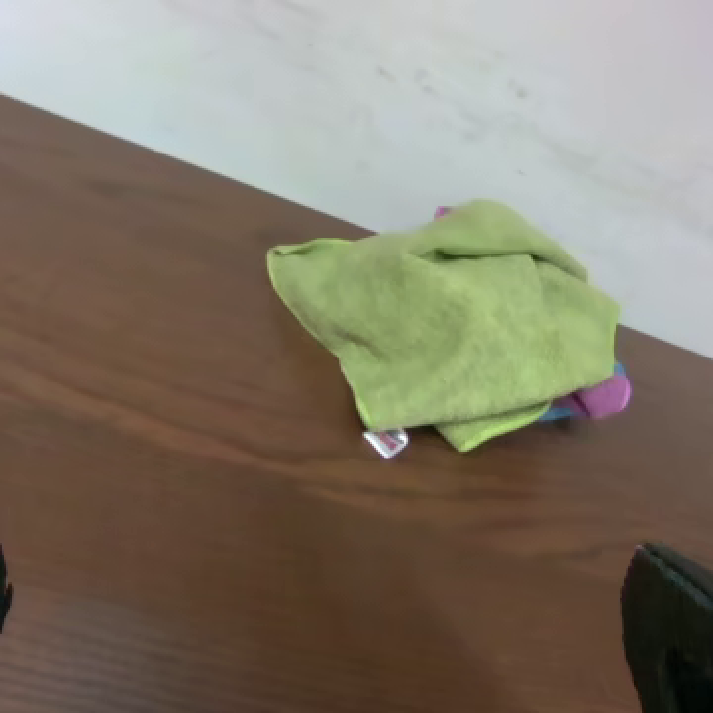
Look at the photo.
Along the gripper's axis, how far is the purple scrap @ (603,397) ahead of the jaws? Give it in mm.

353 mm more.

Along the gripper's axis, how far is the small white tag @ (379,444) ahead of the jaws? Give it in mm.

258 mm more.

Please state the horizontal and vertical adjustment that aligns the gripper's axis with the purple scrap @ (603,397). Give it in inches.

Aligning the claw with the purple scrap @ (603,397) in the gripper's own frame takes 8.5 in to the right and 6.2 in down.

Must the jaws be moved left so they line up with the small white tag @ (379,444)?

no

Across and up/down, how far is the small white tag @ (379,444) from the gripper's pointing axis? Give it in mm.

The gripper should go 39 mm to the right and 139 mm down.

